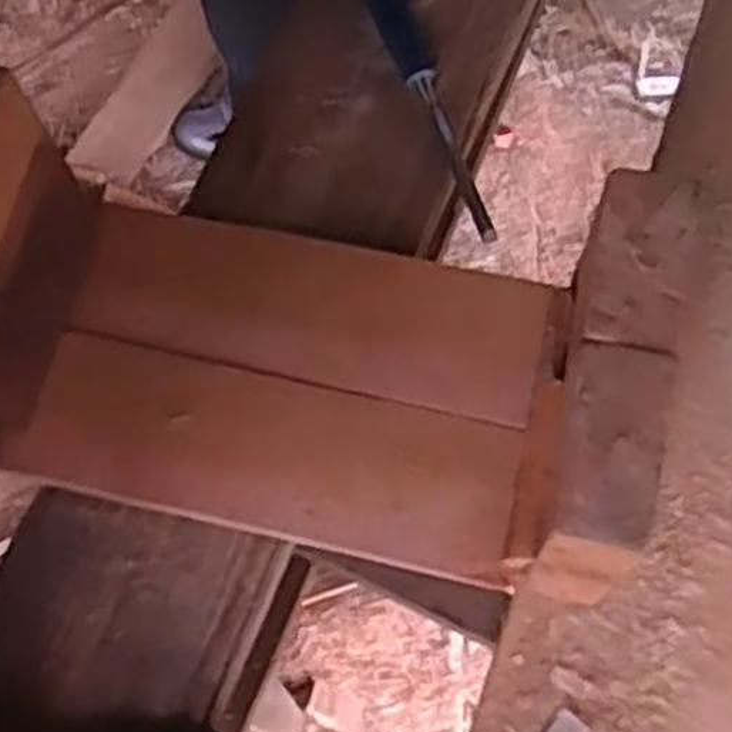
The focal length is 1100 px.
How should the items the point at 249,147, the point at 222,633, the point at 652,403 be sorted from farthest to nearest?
1. the point at 249,147
2. the point at 222,633
3. the point at 652,403

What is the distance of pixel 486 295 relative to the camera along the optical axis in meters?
0.675

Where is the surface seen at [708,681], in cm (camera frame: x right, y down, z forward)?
(18.8, 17.3, 61.8)

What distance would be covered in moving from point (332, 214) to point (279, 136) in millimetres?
63

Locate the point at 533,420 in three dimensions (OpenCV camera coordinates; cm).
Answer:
(9.4, 3.1, 62.7)

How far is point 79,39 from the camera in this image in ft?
4.849

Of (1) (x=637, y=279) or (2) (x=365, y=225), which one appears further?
(2) (x=365, y=225)

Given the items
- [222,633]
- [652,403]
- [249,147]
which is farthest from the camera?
[249,147]

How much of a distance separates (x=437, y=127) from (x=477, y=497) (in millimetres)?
253

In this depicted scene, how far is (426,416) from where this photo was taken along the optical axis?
2.102 ft

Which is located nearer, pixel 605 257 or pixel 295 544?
pixel 605 257

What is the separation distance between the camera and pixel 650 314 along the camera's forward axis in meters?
0.496

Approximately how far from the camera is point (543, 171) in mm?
1461

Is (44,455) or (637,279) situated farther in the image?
(44,455)

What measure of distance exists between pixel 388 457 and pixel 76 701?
22.3 centimetres

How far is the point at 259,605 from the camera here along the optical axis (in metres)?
0.638

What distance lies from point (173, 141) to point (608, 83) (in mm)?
673

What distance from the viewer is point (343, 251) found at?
2.261 ft

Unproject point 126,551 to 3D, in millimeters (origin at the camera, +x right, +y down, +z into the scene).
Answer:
(-140, 108, 641)

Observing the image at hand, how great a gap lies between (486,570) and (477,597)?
4.4 centimetres

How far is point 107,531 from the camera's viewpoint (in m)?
0.642

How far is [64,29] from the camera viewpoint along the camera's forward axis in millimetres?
1485

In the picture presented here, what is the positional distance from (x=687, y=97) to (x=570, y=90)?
3.000 feet
